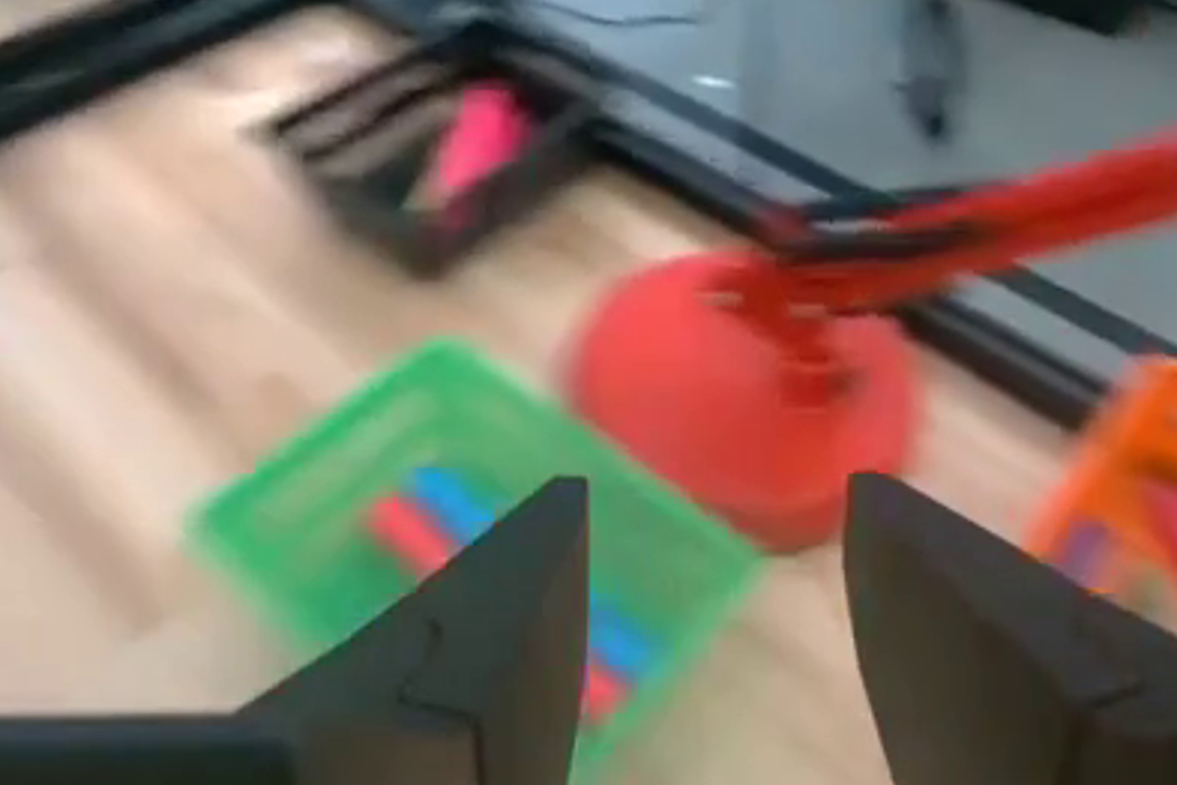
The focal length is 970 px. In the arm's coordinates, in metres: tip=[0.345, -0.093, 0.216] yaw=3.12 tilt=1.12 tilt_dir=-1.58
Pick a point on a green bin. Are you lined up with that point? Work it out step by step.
Green bin: pixel (327, 522)
Spot straight below the gripper: below the image
Error right in the image ≈ -0.126 m
Error up in the image ≈ 0.138 m
Image right, in the arm's axes = (cos(yaw), sin(yaw)) = (cos(3.12), sin(3.12)) = (-1.000, 0.022)
Image up, in the arm's axes = (-sin(yaw), cos(yaw)) = (-0.022, -1.000)
Move = error right × image right + error up × image up = -0.126 × (-1.000, 0.022) + 0.138 × (-0.022, -1.000) = (0.123, -0.141) m
Target = tip + move = (0.345, -0.093) + (0.123, -0.141) = (0.468, -0.234) m
Distance to move = √(0.123² + (-0.141)²) = 0.187 m
Lined up (within 0.02 m)? 0.187 ≥ 0.02, so no
